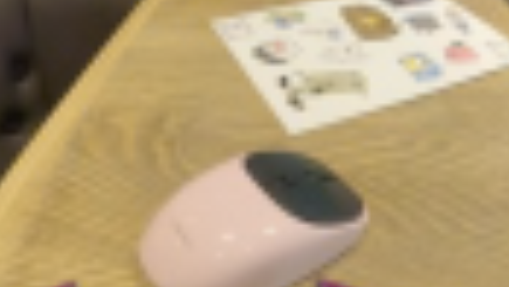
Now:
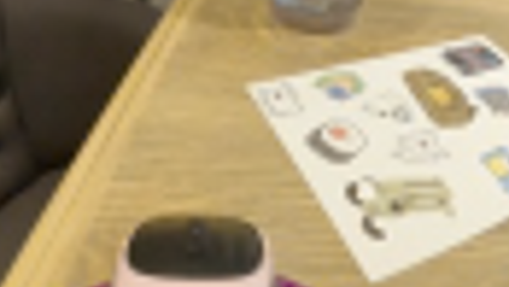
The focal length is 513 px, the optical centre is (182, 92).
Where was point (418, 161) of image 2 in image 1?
[341, 61]
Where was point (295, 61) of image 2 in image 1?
[252, 5]
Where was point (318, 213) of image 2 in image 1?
[254, 94]
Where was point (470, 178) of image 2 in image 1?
[386, 72]
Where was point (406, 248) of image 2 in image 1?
[322, 114]
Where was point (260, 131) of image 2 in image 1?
[217, 48]
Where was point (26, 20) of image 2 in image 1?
[47, 8]
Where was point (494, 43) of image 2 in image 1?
out of view
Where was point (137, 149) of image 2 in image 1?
[125, 65]
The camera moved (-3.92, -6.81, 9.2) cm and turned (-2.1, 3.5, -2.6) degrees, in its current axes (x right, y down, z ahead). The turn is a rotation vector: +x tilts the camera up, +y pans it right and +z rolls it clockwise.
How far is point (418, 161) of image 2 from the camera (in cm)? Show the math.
Match in image 1: (341, 61)
Lens distortion: too large to triangulate
Estimated depth ≈ 26.2 cm
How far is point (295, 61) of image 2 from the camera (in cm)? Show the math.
Match in image 1: (252, 5)
Lens distortion: small
With the camera's turn undone = (252, 5) rotated by (2.1, -3.5, 2.6) degrees = (225, -11)
Parallax in y = -11 − 61 = -72 px
Pixels from centre = -11 − 92 = -103 px
Depth = (focal length × move down − pixels from centre × move ahead) / parallax = (513 × (-6.81) − (-103) × 9.2) / (-72) = (-3493.53 − (-947.6)) / (-72) = -2545.93 / (-72) = 35.4 cm
